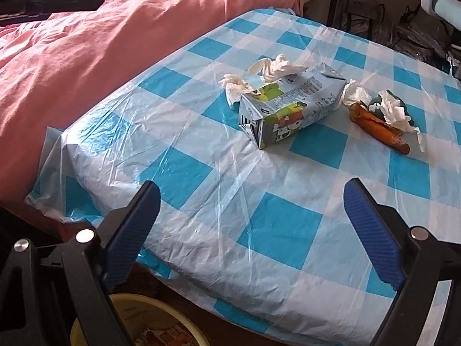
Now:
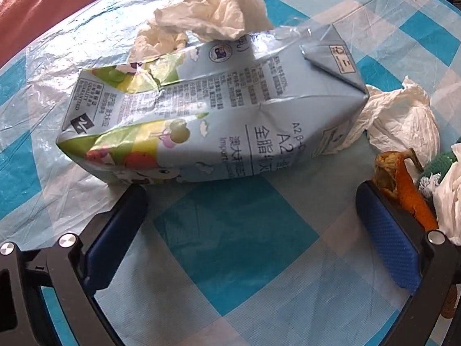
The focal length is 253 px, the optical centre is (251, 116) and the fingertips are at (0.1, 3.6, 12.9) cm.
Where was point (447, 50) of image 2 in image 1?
[360, 62]
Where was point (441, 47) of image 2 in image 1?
[357, 61]
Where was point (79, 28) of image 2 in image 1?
[152, 86]
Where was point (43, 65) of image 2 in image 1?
[141, 111]
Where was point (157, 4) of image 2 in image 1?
[206, 69]
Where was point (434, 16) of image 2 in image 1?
[348, 46]
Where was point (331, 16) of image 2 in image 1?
[301, 61]
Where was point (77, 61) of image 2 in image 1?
[177, 104]
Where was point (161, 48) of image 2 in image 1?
[242, 87]
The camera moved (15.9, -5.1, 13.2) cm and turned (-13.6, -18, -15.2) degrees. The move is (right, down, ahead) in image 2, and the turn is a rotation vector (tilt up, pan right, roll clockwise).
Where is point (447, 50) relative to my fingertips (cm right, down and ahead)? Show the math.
Match in image 1: (360, 62)
Lens distortion: too large to triangulate
Estimated depth ≈ 16.5 cm
Right of the camera ≈ 17.0 cm
Down from the camera ≈ -5.7 cm
Offset = (right, down, depth) − fingertips = (17.0, -5.7, 16.5) − (0.1, 3.6, 12.9) = (16.9, -9.3, 3.6) cm
Would closing now pinch that exact spot? no
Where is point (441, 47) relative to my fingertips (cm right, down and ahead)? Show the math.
Match in image 1: (357, 61)
Lens distortion: too large to triangulate
Estimated depth ≈ 16.7 cm
Right of the camera ≈ 16.4 cm
Down from the camera ≈ -6.0 cm
Offset = (right, down, depth) − fingertips = (16.4, -6.0, 16.7) − (0.1, 3.6, 12.9) = (16.3, -9.6, 3.8) cm
Would closing now pinch that exact spot? no
